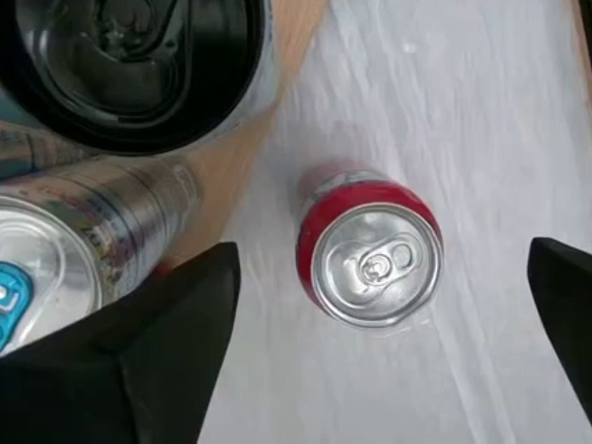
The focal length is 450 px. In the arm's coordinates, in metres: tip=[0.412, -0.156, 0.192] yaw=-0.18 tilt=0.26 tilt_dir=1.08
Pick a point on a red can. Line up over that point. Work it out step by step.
Red can: at (370, 265)
Where the gripper would land: (352, 217)
Gap right in the picture ≈ 0.008 m
Gap up in the picture ≈ -0.020 m
Picture right, in the arm's axes = (cos(yaw), sin(yaw)) = (cos(-0.18), sin(-0.18)) = (0.984, -0.179)
Picture up, in the arm's axes = (-sin(yaw), cos(yaw)) = (0.179, 0.984)
Move = gap right × picture right + gap up × picture up = 0.008 × (0.984, -0.179) + (-0.020) × (0.179, 0.984) = (0.004, -0.021) m
Target = tip + move = (0.412, -0.156) + (0.004, -0.021) = (0.416, -0.177) m
Distance to move = √(0.004² + (-0.021)²) = 0.021 m
Already lined up (within 0.02 m)? 0.021 ≥ 0.02, so no
